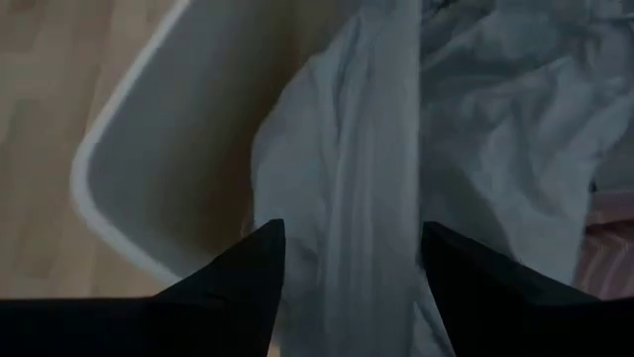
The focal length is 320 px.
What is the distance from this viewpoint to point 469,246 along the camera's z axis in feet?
0.265

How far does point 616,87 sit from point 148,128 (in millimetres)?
204

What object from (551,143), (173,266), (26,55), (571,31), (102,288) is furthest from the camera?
(26,55)

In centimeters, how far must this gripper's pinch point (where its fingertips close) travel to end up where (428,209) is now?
6.1

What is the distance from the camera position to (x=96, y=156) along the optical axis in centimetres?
11.5

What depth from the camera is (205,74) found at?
0.552 ft

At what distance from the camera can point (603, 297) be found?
33.07 inches

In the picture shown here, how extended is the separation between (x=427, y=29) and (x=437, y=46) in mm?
12

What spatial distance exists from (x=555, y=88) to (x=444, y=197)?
6.9 cm

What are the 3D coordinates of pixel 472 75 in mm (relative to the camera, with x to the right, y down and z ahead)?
(80, -55, 167)

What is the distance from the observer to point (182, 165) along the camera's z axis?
174 millimetres

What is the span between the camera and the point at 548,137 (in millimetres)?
135

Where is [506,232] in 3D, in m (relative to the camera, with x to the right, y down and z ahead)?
(0.072, 0.020, 0.123)

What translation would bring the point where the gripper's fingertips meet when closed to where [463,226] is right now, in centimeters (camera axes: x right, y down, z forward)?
(5.1, 0.1, 2.8)

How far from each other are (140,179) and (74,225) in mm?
304

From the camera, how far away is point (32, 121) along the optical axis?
38.7 centimetres

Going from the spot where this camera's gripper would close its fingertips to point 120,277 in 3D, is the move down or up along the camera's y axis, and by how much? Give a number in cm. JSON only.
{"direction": "down", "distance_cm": 8.9}

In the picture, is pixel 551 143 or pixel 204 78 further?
pixel 204 78

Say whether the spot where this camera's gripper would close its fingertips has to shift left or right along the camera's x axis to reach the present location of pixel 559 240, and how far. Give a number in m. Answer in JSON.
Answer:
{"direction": "right", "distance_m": 0.080}

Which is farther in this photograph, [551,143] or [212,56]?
[212,56]

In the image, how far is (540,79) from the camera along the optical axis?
0.479ft

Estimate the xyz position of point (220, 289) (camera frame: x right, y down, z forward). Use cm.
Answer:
(-1.9, 2.1, 6.1)

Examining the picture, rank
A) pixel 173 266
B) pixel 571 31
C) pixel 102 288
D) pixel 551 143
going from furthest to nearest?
pixel 102 288, pixel 571 31, pixel 551 143, pixel 173 266

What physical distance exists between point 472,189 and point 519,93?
54mm

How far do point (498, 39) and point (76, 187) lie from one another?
0.198m

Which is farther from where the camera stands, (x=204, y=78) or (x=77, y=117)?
(x=77, y=117)

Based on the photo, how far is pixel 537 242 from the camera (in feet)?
0.394
